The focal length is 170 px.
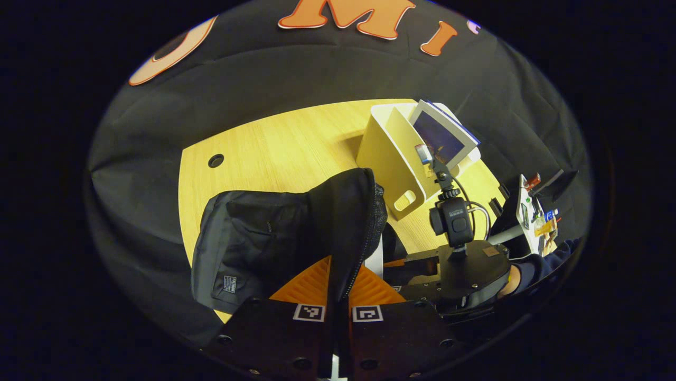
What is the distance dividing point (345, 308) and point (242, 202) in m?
0.308

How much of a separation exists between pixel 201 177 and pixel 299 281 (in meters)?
0.508

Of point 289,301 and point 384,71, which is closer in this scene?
point 289,301

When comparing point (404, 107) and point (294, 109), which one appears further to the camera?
point (294, 109)

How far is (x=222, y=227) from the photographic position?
27.6cm

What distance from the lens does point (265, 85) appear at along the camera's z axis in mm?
383

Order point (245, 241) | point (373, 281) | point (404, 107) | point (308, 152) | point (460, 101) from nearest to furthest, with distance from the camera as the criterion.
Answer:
point (373, 281) < point (245, 241) < point (404, 107) < point (308, 152) < point (460, 101)

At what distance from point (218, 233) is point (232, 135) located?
0.409m

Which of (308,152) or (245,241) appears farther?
(308,152)

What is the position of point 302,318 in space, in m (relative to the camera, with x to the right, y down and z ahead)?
(-0.016, 0.063, 0.055)

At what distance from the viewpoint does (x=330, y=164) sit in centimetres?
45.4

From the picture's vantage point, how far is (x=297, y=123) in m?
0.526

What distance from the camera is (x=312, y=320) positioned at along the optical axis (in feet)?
0.178

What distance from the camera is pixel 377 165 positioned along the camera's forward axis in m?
0.381

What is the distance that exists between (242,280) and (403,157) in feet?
1.311

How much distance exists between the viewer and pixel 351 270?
0.103m

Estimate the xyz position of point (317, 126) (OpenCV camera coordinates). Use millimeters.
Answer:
(-67, -256, 524)

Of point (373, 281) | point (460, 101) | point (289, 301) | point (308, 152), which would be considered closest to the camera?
point (289, 301)

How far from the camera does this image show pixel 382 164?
14.18 inches

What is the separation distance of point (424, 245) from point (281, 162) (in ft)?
1.506

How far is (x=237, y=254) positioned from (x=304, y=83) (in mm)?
579

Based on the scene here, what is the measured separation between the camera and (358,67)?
0.434 metres

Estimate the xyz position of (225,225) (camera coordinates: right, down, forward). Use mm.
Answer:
(-224, 72, 280)
